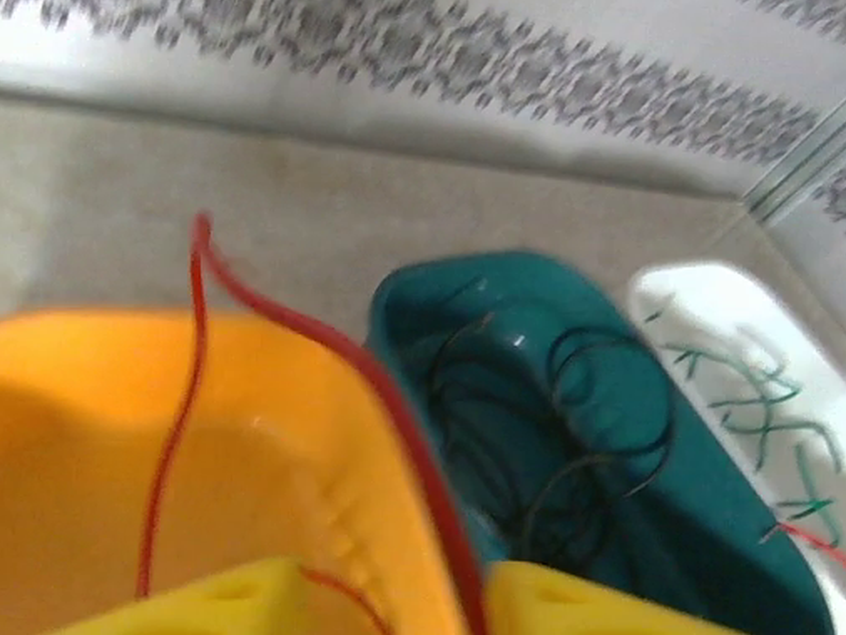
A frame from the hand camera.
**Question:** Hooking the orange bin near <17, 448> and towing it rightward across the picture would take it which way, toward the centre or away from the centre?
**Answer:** Toward the centre

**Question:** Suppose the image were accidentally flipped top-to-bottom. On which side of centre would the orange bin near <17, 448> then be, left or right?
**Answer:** Left

